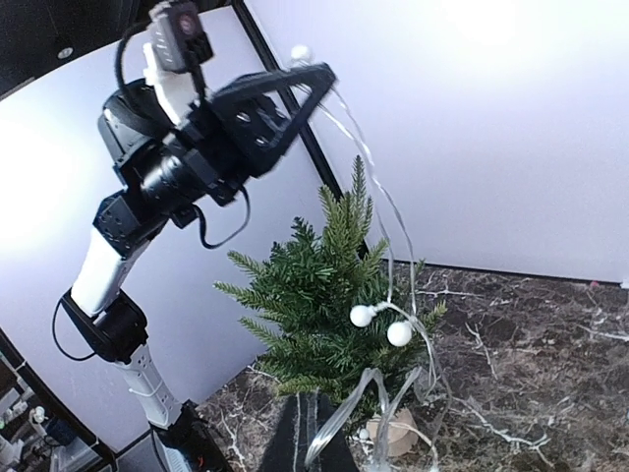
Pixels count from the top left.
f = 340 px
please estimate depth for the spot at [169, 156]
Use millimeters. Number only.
254
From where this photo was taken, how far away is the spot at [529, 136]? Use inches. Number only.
20.4
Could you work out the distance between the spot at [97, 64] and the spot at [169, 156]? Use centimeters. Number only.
68.3
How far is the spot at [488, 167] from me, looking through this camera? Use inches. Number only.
24.6
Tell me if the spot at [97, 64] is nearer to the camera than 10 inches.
no
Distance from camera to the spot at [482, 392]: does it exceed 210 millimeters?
yes
